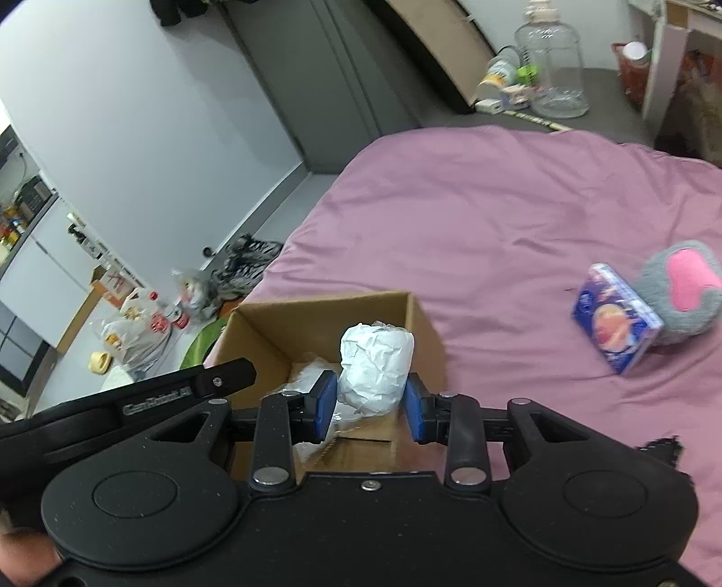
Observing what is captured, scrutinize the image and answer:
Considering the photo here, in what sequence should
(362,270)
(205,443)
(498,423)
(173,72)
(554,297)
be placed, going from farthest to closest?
(173,72)
(362,270)
(554,297)
(498,423)
(205,443)

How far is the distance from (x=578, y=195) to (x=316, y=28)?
42.41 inches

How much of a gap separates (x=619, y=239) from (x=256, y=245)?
111.5 cm

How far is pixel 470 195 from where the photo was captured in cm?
36.5

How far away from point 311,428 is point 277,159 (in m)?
1.548

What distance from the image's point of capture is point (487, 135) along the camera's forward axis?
0.421 m

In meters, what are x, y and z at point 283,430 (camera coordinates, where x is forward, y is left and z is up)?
(0.074, 0.021, -0.031)

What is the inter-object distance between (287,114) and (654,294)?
4.992ft

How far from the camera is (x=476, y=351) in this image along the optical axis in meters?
0.264

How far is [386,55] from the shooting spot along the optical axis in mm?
505

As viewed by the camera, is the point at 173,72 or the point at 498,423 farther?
the point at 173,72

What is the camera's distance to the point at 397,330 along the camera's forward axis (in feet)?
0.448

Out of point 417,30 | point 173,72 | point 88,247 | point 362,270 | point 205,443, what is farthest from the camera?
point 88,247

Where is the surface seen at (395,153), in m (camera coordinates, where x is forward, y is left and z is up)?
(0.479, -0.038, 0.218)

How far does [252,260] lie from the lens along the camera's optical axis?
1.134 metres

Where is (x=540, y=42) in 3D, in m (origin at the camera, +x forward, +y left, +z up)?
(0.386, -0.283, 0.425)

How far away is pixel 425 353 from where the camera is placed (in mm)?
208

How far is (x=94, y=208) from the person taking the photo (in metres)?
0.849

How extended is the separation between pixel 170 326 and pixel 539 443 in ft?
4.667

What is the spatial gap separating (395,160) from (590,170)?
27.5 centimetres

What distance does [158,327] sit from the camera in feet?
3.748

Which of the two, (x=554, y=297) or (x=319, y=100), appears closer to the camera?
(x=554, y=297)

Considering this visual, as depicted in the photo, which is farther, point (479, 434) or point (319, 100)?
point (319, 100)
